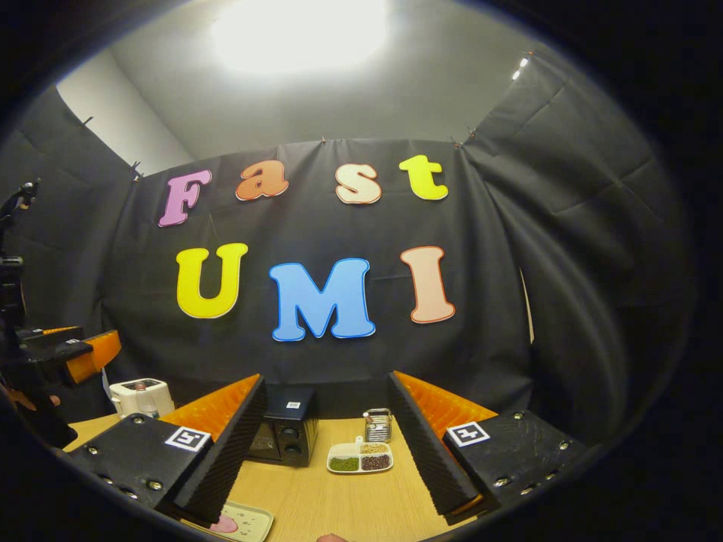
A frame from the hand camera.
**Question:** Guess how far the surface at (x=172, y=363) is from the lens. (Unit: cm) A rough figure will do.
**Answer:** approx. 66 cm

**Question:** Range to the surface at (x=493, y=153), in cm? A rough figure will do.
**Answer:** approx. 83 cm

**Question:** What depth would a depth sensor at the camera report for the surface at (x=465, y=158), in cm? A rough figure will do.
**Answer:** approx. 99 cm

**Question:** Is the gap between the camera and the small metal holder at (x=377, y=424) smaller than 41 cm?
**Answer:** no

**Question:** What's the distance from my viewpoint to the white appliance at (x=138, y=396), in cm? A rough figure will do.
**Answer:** approx. 33 cm

